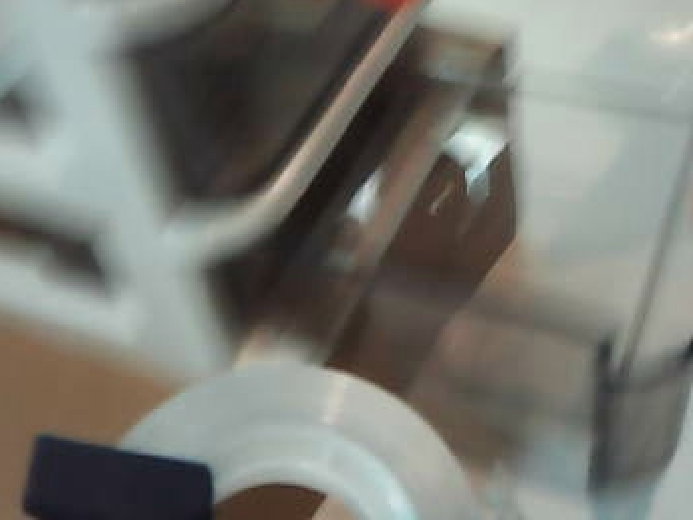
1. So how far away from us is the black cutter clip at (116, 511) in this picture?
Depth: 9.5 centimetres.
2. So how far away from us is the spot at pixel (447, 419) in this picture?
Depth: 30.7 centimetres.
3. So how far away from us is the spot at pixel (271, 32) in this picture?
Depth: 19.2 centimetres.
4. So how far away from us is the spot at pixel (330, 54) in this picture?
Depth: 20.7 centimetres.
